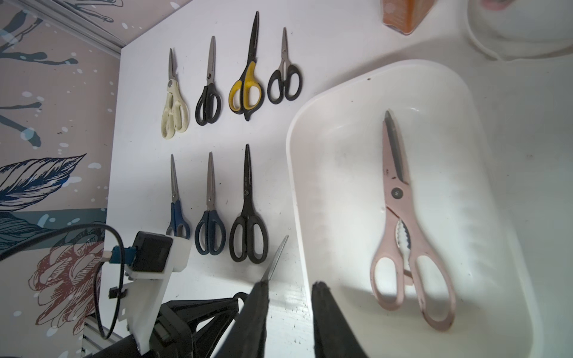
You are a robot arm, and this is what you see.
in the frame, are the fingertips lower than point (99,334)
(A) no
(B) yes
(A) no
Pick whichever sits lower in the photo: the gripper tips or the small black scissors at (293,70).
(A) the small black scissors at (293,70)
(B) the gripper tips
(B) the gripper tips
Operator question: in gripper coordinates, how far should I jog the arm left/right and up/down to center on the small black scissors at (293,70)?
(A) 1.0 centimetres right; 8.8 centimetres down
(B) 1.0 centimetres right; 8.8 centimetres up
(B) 1.0 centimetres right; 8.8 centimetres up
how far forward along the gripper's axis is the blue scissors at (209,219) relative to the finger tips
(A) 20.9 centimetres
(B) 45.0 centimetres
(A) 20.9 centimetres
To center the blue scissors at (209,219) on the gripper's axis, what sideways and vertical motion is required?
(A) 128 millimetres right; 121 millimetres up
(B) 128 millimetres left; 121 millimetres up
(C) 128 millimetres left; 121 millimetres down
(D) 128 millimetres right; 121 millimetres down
(C) 128 millimetres left; 121 millimetres down
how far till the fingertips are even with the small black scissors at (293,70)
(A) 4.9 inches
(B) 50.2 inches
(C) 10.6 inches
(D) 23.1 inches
(C) 10.6 inches
